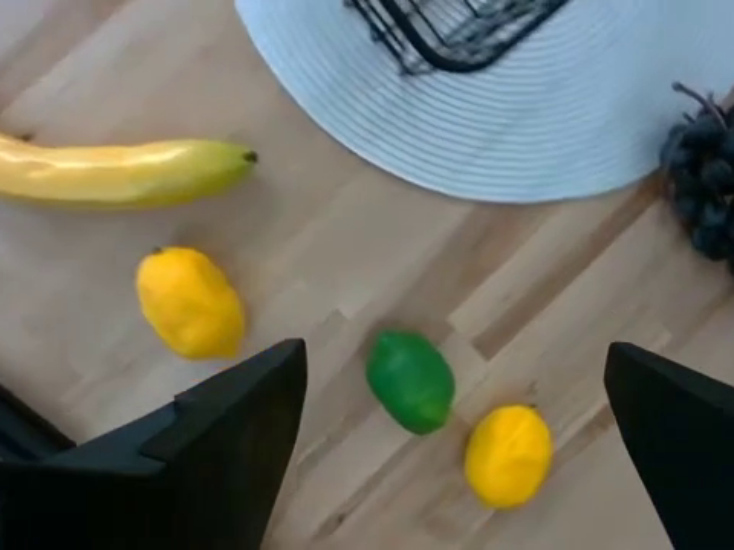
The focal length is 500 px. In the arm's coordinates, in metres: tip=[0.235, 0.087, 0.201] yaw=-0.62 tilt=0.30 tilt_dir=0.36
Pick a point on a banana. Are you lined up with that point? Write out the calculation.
Banana: pixel (83, 161)
Where the gripper would land: (381, 277)
Offset right in the image ≈ -0.159 m
Offset up in the image ≈ 0.068 m
Image right, in the arm's axes = (cos(yaw), sin(yaw)) = (cos(-0.62), sin(-0.62)) = (0.814, -0.581)
Image up, in the arm's axes = (-sin(yaw), cos(yaw)) = (0.581, 0.814)
Move = offset right × image right + offset up × image up = -0.159 × (0.814, -0.581) + 0.068 × (0.581, 0.814) = (-0.090, 0.148) m
New position = tip + move = (0.235, 0.087) + (-0.090, 0.148) = (0.145, 0.235) m
Length of the move = √((-0.090)² + 0.148²) = 0.173 m
Lined up (within 0.02 m)? 0.173 ≥ 0.02, so no
